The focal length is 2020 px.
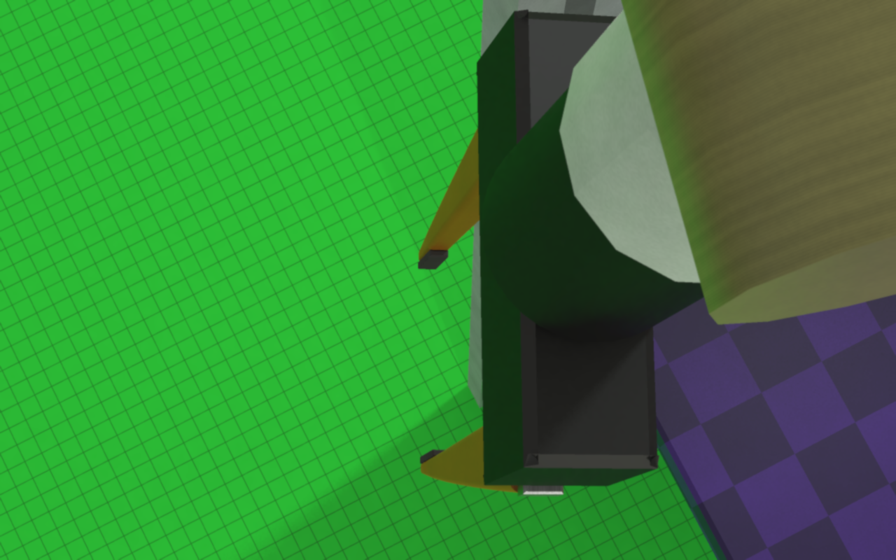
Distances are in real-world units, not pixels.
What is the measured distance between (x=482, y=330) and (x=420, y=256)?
134mm

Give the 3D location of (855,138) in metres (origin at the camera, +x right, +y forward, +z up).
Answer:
(0.049, 0.242, 0.017)

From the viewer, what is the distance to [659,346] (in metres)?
0.783

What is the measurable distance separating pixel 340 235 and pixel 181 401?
17.8 centimetres

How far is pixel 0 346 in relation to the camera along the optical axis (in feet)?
5.131

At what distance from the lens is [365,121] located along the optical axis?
1594 millimetres

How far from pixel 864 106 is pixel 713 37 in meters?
0.023

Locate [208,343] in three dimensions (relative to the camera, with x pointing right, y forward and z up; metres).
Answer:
(-0.186, 1.564, -0.049)

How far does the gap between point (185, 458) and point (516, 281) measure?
1183 millimetres

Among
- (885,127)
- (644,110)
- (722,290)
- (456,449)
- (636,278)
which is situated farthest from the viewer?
(456,449)

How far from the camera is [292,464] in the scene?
1547 millimetres

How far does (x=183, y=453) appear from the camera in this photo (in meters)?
1.549

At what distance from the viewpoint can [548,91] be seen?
0.417 meters

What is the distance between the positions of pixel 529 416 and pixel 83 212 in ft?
4.000

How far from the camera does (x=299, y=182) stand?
1585 millimetres

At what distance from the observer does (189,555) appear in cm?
153.5

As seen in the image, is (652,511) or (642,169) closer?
(642,169)

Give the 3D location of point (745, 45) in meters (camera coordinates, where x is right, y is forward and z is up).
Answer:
(0.037, 0.251, 0.029)

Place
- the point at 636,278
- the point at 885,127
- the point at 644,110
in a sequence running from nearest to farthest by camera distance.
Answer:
the point at 885,127, the point at 644,110, the point at 636,278

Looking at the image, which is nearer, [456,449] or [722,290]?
[722,290]

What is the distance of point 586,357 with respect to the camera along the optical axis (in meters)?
0.407

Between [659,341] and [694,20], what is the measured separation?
20.94 inches
